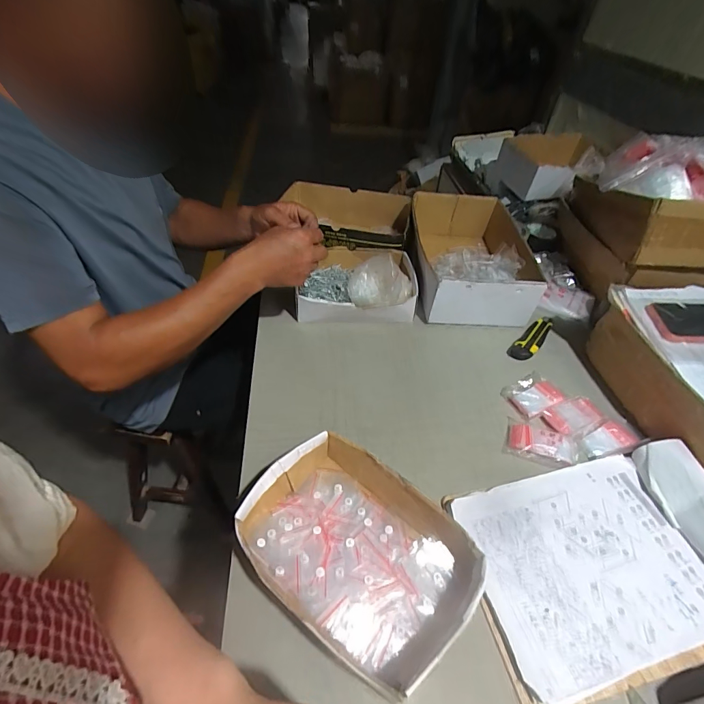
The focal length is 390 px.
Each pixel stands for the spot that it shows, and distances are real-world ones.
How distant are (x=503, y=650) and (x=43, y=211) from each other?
2.600 feet

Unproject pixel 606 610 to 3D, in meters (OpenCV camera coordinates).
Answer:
(0.280, 0.285, 0.424)

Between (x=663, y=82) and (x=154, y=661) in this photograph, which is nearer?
(x=154, y=661)

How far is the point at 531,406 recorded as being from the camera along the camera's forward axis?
60.7 cm

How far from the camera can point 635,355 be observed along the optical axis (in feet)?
1.944

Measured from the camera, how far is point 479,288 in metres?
0.669

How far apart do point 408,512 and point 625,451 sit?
0.336m

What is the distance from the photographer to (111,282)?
0.662 meters

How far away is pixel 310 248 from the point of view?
1.983ft

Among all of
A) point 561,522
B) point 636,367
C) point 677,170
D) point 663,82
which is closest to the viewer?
point 561,522

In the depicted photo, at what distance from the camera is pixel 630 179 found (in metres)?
0.692

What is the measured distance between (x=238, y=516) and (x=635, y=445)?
548 mm

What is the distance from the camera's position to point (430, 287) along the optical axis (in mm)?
697

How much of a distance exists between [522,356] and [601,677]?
43.9 centimetres

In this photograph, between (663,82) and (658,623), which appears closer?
(658,623)

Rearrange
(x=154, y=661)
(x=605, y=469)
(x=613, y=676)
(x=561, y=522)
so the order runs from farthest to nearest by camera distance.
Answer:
(x=605, y=469) → (x=561, y=522) → (x=613, y=676) → (x=154, y=661)

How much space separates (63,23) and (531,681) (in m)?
0.857

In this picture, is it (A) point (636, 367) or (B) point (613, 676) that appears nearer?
(B) point (613, 676)

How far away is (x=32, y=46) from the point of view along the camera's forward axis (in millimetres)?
465

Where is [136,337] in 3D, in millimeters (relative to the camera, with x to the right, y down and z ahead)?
(-295, -20, 529)

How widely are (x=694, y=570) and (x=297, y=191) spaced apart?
100.9 cm

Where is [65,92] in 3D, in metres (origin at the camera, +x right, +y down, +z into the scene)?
(-0.390, -0.353, 0.524)

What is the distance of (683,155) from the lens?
66.9cm
